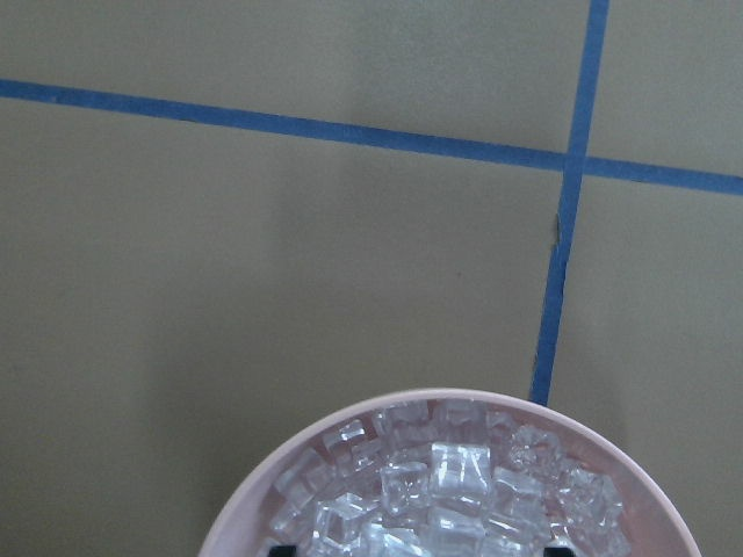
Which way does the round pink bowl @ [658, 533] travel if it's shoved inward, toward the photo's middle, left or right?
Answer:
left
Suppose you stand behind the camera facing the same way. Which shoulder, right or left, is the round pink bowl @ [658, 533] farther from?
Answer:
left
